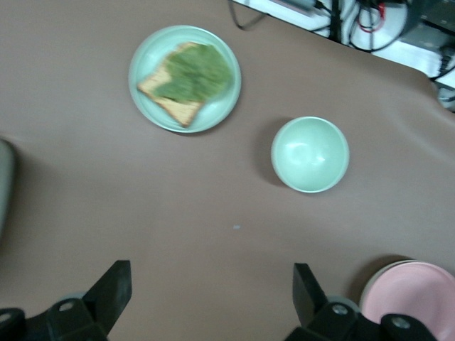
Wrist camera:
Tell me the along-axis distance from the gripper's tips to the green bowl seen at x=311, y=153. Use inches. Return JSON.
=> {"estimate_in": 14.6}
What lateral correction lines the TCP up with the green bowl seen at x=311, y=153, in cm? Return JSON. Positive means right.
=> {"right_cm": 16.5}
